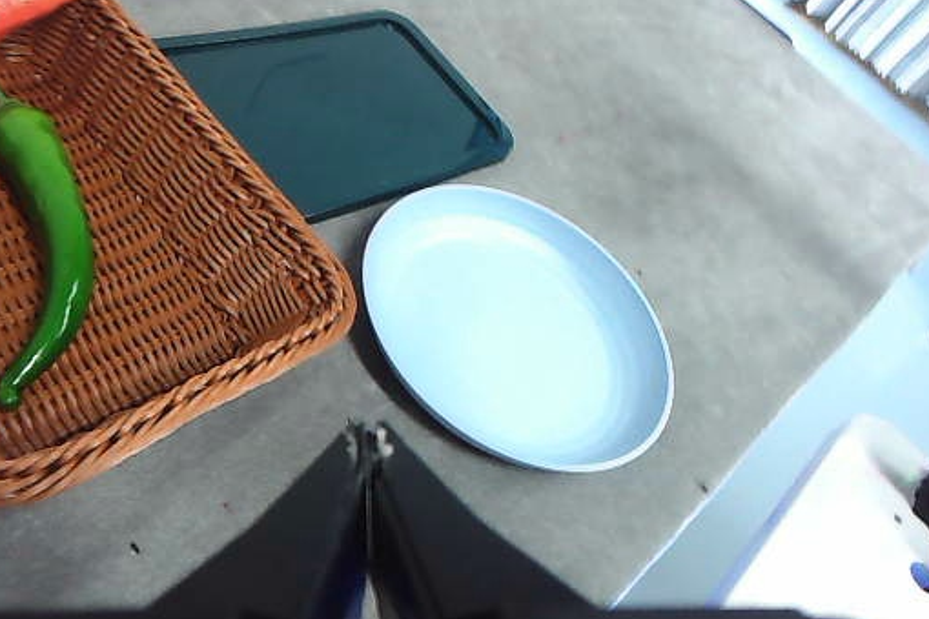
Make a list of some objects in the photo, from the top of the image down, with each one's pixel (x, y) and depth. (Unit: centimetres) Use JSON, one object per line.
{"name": "dark green tray", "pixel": [343, 113], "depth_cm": 56.5}
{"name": "light blue plate", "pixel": [520, 332], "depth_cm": 50.2}

